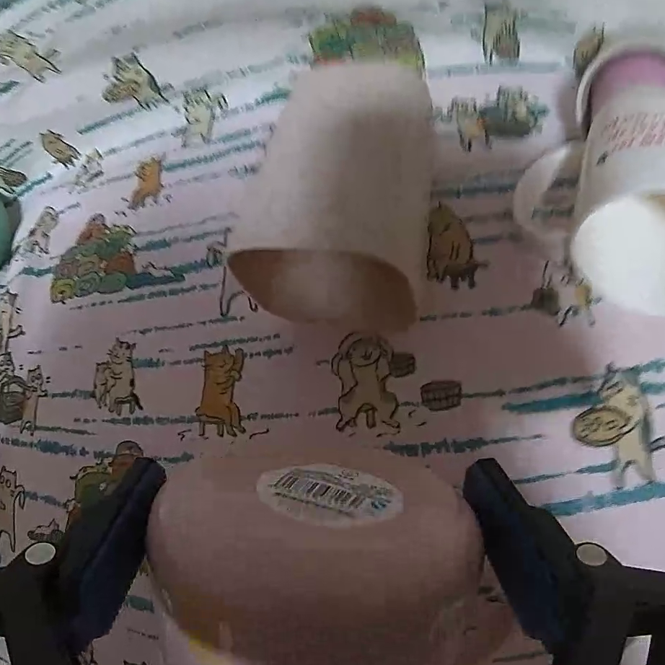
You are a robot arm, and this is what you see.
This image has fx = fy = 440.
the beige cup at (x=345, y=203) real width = 7.0 centimeters
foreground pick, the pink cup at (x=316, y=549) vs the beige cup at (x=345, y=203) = the pink cup
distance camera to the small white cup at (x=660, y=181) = 10.4 centimeters
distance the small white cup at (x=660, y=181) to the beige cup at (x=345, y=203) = 10.7 centimeters
